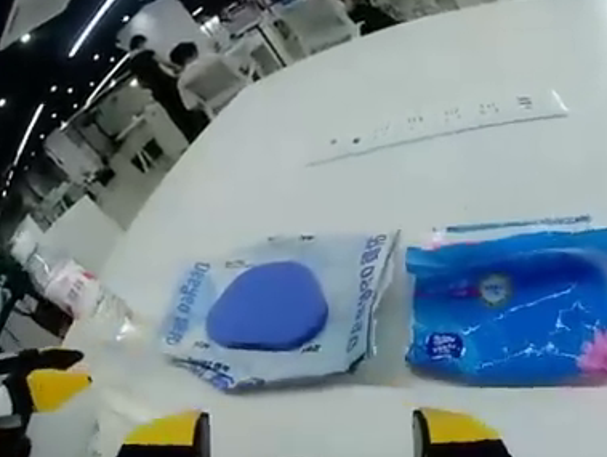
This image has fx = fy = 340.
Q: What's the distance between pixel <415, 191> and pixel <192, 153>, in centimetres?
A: roughly 61.7 cm
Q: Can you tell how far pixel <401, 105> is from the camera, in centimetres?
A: roughly 39.6 cm
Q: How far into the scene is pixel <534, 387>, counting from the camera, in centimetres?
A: roughly 12.5 cm
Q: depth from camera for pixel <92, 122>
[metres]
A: roughly 4.675 m
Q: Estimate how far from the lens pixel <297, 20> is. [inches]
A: roughly 84.3 in
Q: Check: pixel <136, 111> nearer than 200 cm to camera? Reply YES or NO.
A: NO
